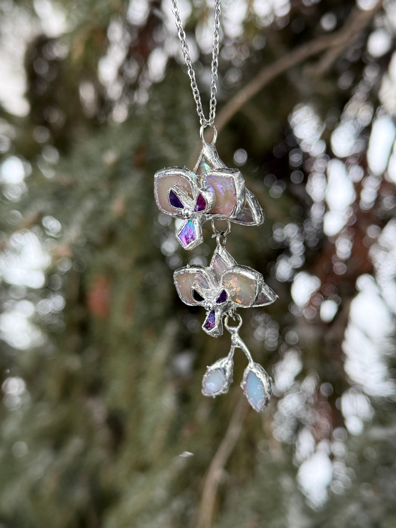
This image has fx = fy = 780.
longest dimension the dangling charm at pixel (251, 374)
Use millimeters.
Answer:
25
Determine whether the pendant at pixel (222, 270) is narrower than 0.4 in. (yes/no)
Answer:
no
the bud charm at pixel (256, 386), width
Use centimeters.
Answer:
0.8
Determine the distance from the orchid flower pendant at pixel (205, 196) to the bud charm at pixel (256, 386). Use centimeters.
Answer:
5.1
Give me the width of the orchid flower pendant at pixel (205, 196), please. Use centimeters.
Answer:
2.7
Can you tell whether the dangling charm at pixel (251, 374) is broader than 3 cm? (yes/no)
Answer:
no
